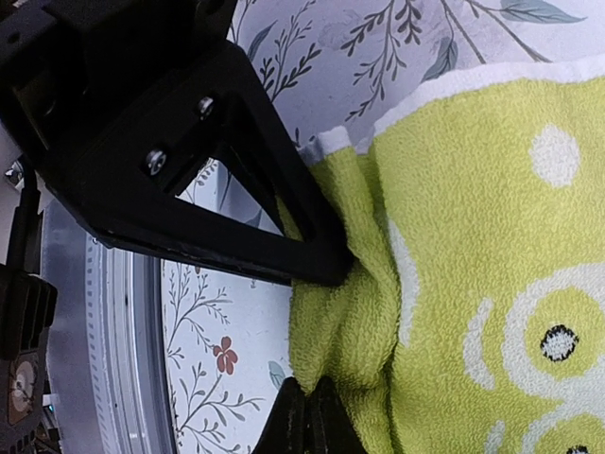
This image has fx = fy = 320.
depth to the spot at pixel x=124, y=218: 6.4 centimetres.
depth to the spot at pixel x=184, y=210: 7.2 centimetres.
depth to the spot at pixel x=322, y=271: 9.2 centimetres.
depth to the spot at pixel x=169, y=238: 7.2 centimetres.
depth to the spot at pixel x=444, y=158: 8.0 centimetres.
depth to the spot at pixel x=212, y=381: 14.8 centimetres.
